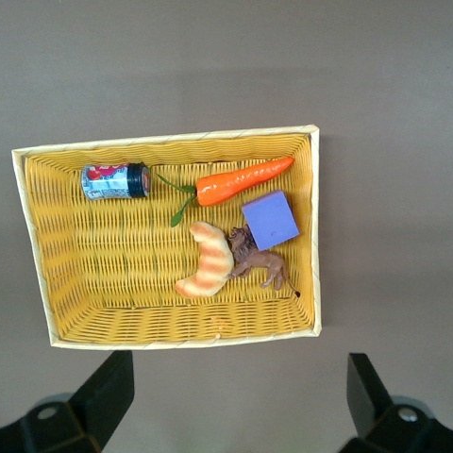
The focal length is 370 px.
For the yellow basket, the width is 383 millimetres.
The distance separating the striped croissant toy seen at (216, 261) and the yellow basket seen at (109, 257) is roughly 169 millimetres.
The camera's distance to the yellow basket comes out to 550 millimetres.
